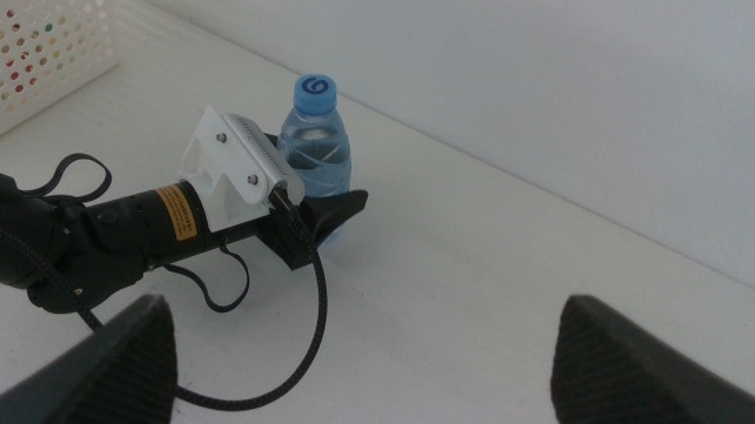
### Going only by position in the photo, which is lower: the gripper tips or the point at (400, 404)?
the point at (400, 404)

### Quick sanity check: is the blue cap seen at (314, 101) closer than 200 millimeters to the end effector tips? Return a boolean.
false

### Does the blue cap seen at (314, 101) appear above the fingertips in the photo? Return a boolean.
true

